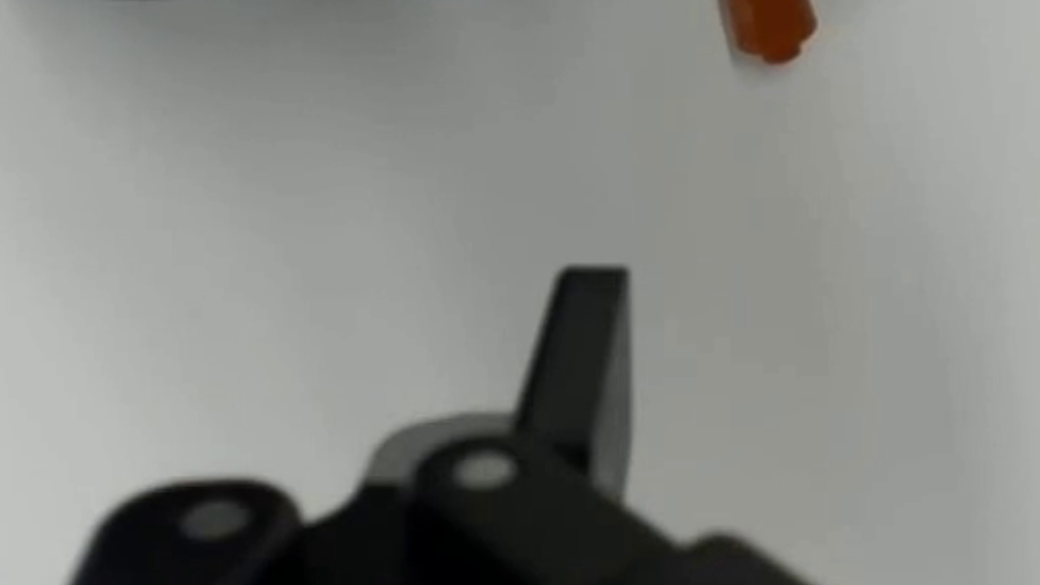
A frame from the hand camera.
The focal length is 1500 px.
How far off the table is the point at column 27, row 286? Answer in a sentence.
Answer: The point at column 27, row 286 is 0.0 centimeters above the table.
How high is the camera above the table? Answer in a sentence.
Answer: The camera is 30.8 centimeters above the table.
